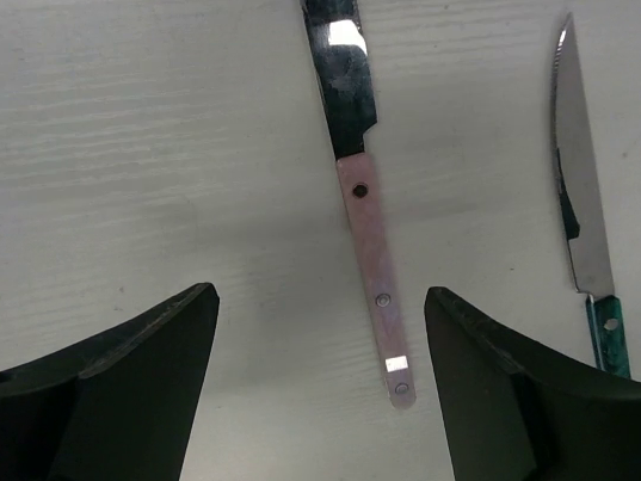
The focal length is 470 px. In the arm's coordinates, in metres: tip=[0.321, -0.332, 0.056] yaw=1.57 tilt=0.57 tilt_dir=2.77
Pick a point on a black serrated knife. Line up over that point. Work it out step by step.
Black serrated knife: at (327, 0)
Where the gripper would land: (305, 258)
Offset right in the image: about 0.007 m
Offset up in the image: about 0.088 m
Image right, in the arm's axes = (cos(yaw), sin(yaw)) = (cos(1.57), sin(1.57)) = (0.001, 1.000)
Image up, in the arm's axes = (-sin(yaw), cos(yaw)) = (-1.000, 0.001)
Move = offset right * image right + offset up * image up = 0.007 * (0.001, 1.000) + 0.088 * (-1.000, 0.001) = (-0.088, 0.007) m
Target = tip + move = (0.321, -0.332) + (-0.088, 0.007) = (0.233, -0.325) m
Length of the move = sqrt((-0.088)^2 + 0.007^2) = 0.088 m
Lined up before the move (within 0.02 m)? 0.088 >= 0.02, so no
